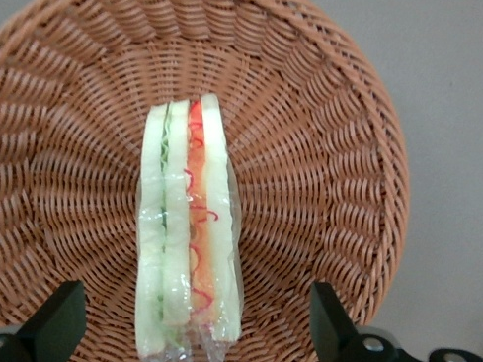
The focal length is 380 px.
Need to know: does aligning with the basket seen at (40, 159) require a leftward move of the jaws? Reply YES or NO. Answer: YES
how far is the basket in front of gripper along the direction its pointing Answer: 122 millimetres
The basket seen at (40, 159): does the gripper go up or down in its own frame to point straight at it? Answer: up
